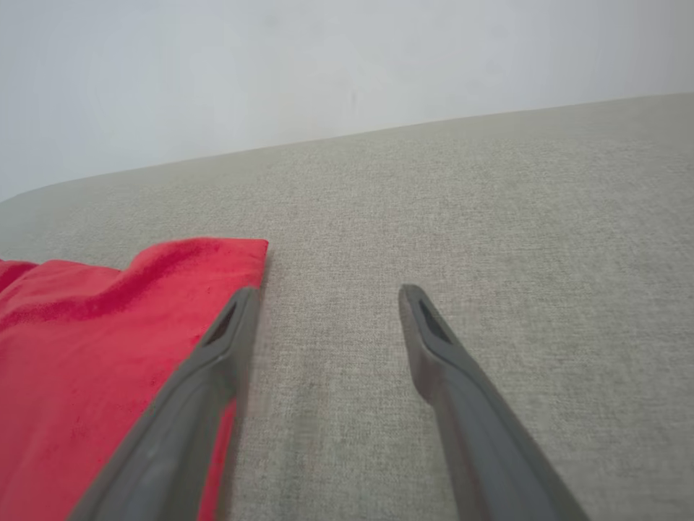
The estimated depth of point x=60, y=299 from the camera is one hundred seventy-five millimetres.
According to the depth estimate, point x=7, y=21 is five hundred sixty millimetres from the camera.
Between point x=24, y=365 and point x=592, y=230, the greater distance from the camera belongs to point x=592, y=230.
